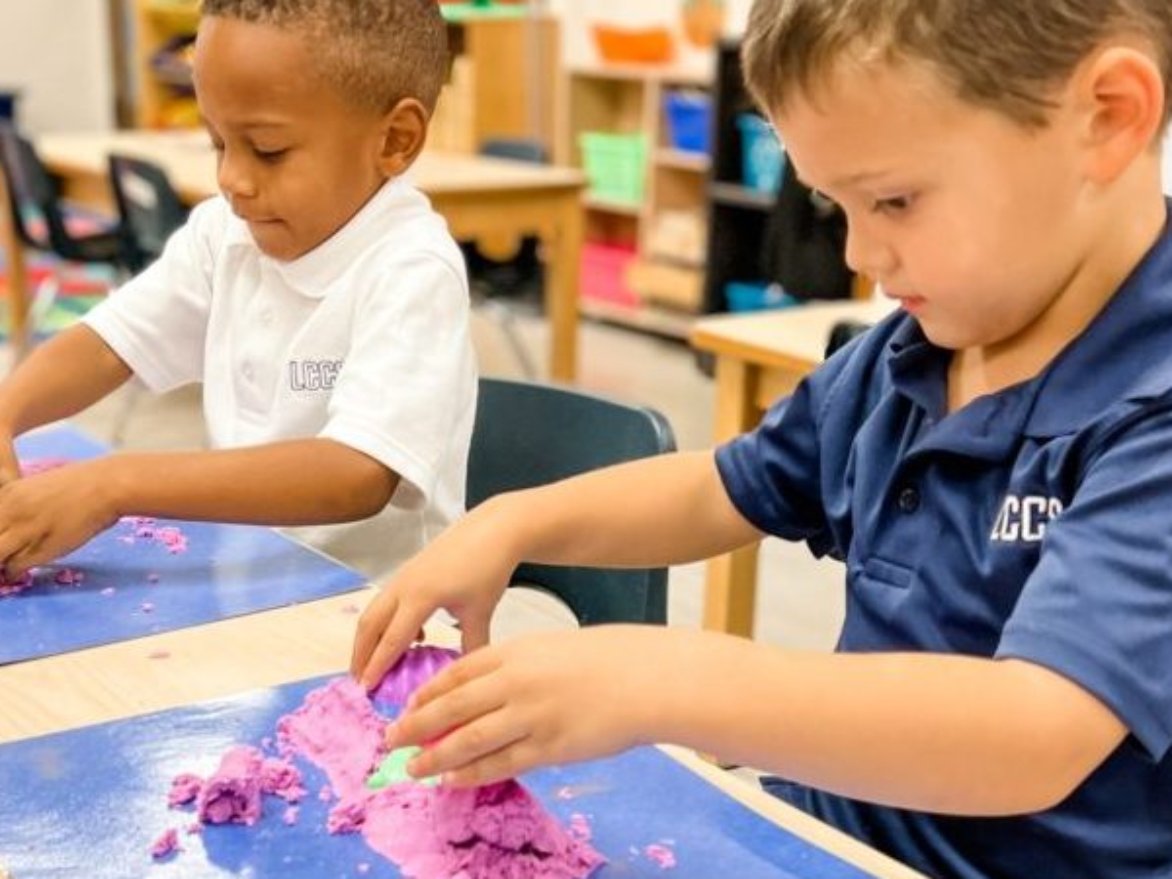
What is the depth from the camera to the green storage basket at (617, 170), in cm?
517.6
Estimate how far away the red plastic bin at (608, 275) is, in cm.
533.2
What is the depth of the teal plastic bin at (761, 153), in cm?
444.5
